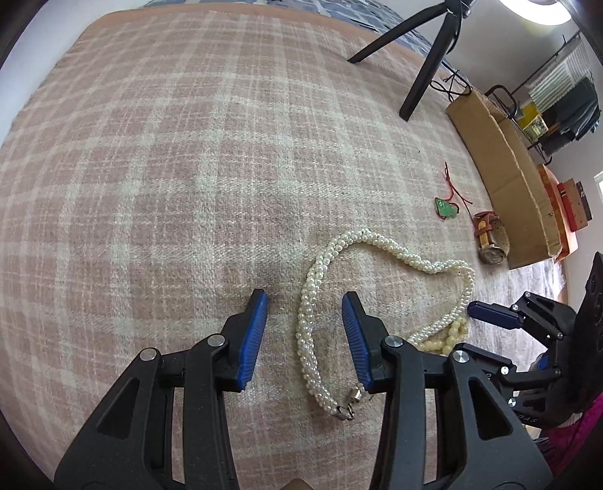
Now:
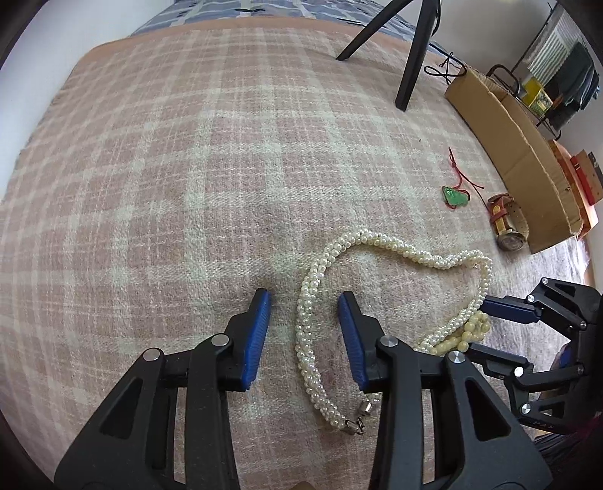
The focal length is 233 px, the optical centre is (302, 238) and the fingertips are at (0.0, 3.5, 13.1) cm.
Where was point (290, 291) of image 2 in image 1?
[294, 280]
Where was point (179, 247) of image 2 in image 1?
[187, 228]
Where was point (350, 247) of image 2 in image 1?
[352, 244]
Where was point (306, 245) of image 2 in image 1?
[311, 238]
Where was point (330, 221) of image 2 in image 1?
[335, 218]
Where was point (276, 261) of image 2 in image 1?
[283, 250]
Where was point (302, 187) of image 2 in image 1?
[311, 183]
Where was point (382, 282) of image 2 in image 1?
[377, 279]
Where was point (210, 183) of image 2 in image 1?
[223, 167]
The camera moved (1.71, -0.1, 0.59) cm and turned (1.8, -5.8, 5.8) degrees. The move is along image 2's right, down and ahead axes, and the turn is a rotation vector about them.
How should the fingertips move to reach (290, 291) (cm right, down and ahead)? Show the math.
In image 1: (294, 280)
Lens distortion: small
Without the rotation = (294, 280) rotated by (-1.8, 5.8, -5.8) degrees = (322, 287)
Disparity in x = 322 - 290 = 32 px
Pixels from centre = 322 - 302 = 20 px
Depth = (focal length * move right - pixels from centre * move ahead) / disparity = (233 * 1.71 - 20 * 0.59) / 32 = (398.43 - 11.8) / 32 = 386.63 / 32 = 12.1 cm
Right of the camera = (x - centre x) * depth / focal length = (290 - 302) * 12.1 / 233 = -0.6 cm
Down from the camera = (y - centre y) * depth / focal length = (291 - 238) * 12.1 / 233 = 2.8 cm
From the fingertips = (right, down, depth) - fingertips = (-0.6, 2.8, 12.1) - (0.0, 3.5, 13.1) = (-0.6, -0.7, -1.0) cm
Between the fingers? yes
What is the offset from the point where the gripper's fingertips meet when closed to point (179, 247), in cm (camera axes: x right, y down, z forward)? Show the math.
In image 1: (187, 228)
Lens distortion: too large to triangulate
Depth by eye: about 11.4 cm
Right of the camera: about -6.7 cm
Down from the camera: about 0.5 cm
From the fingertips = (right, down, depth) - fingertips = (-6.7, 0.5, 11.4) - (0.0, 3.5, 13.1) = (-6.7, -3.0, -1.7) cm
Between the fingers? no
